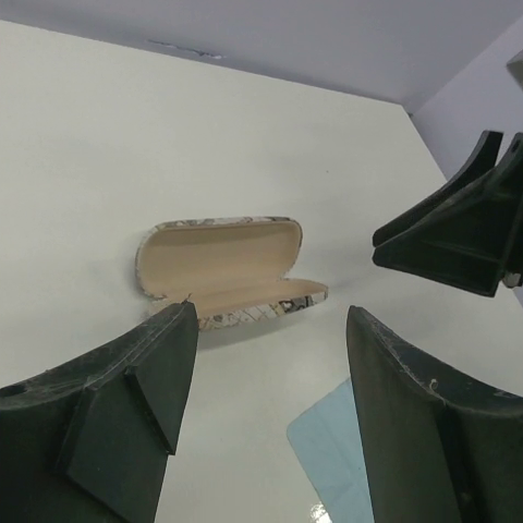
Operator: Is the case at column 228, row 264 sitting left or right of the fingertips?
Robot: Pretty sure it's left.
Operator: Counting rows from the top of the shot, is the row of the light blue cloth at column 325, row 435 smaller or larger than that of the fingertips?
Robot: The row number is larger for the light blue cloth at column 325, row 435.
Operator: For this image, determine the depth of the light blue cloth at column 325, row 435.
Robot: 0.361 m or so.
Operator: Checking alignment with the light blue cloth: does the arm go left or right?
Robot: Going by the photo, right.
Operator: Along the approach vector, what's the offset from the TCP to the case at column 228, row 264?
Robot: Around 0.156 m forward.
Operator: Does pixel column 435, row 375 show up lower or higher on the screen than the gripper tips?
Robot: Pixel column 435, row 375 is lower in the shot.
